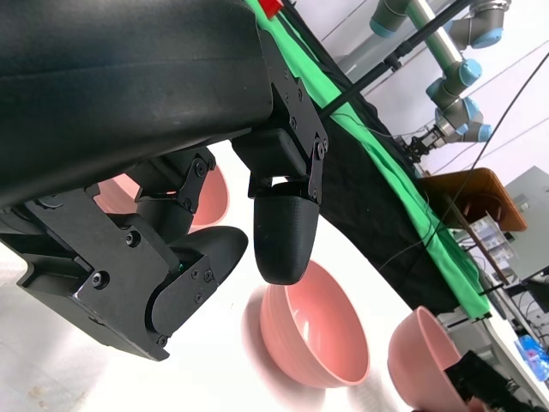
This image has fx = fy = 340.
What's the distance to pixel (527, 32) from the camera position? No need to be exact. Reply in plain English. It's about 1.84 m away.
What's the distance to pixel (345, 302) from the camera position? No need to be exact. Reply in plain English. It's about 0.35 m away.
What's the distance to pixel (359, 170) from the camera position? No need to be exact. Reply in plain English. It's about 0.90 m away.
